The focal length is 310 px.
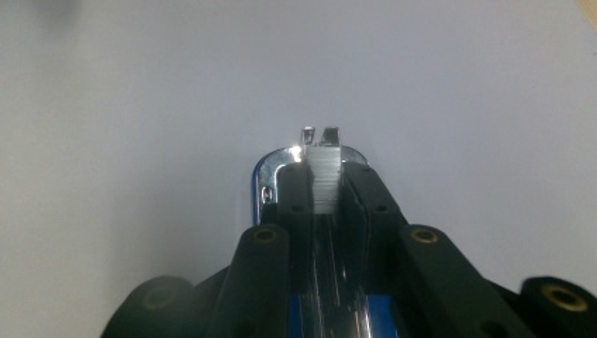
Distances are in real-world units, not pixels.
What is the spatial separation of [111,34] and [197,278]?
0.156 meters

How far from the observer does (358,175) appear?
92mm

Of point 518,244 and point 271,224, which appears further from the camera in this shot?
point 518,244

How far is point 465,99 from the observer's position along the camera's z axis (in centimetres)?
17.9

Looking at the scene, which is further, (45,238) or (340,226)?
(45,238)

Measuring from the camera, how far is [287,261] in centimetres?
6.1

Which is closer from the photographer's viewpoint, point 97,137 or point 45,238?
point 45,238

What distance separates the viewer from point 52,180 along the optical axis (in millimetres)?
147

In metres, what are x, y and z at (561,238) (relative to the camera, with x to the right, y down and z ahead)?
(0.129, 0.034, 0.149)

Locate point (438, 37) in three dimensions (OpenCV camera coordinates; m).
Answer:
(0.091, -0.085, 0.197)

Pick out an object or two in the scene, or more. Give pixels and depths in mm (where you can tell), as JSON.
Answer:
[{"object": "chrome nose", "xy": [272, 169]}, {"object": "silver ridged staple strip", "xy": [324, 189], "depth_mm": 96}]

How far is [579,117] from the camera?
0.583ft

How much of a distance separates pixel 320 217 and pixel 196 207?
0.243ft

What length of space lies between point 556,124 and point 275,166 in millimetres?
167

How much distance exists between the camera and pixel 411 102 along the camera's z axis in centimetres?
17.6

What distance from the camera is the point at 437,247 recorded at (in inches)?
2.50

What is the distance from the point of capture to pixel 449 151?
164 mm

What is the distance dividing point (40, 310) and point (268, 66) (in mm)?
158
